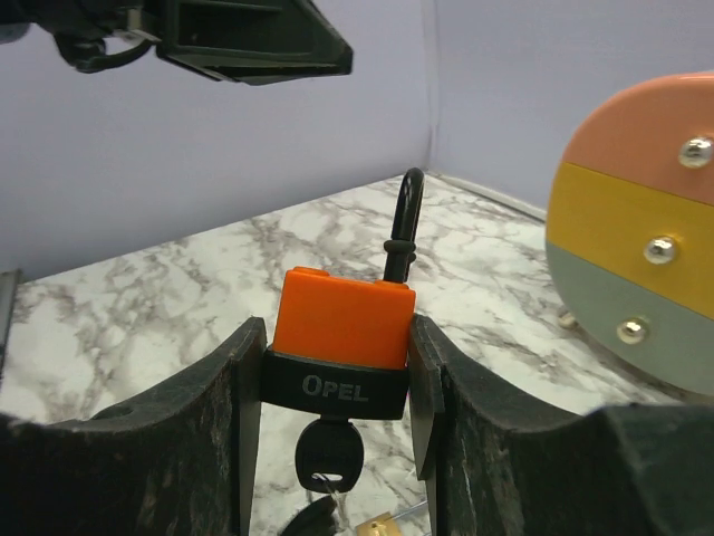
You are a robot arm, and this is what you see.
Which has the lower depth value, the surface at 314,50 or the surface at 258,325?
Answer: surface at 258,325
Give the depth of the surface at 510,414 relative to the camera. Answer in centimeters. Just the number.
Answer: 6.7
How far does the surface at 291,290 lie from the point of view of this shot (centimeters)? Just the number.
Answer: 13.3
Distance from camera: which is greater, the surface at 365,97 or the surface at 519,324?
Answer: surface at 365,97
